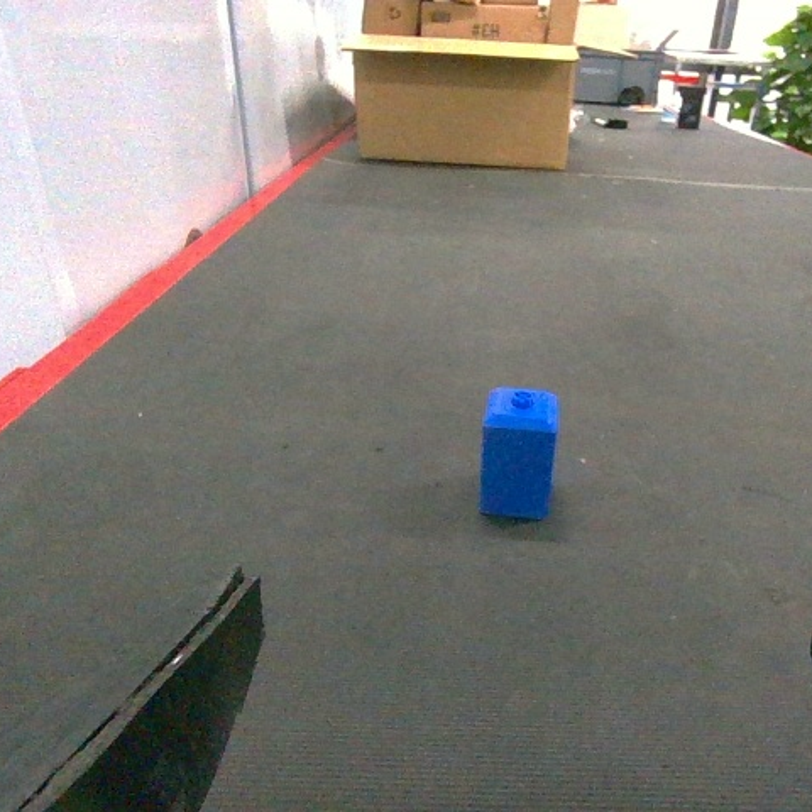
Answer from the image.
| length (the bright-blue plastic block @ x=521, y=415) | 8.4 cm |
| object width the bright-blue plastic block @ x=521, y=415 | 4.4 cm |
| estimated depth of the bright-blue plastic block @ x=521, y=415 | 41.9 cm |
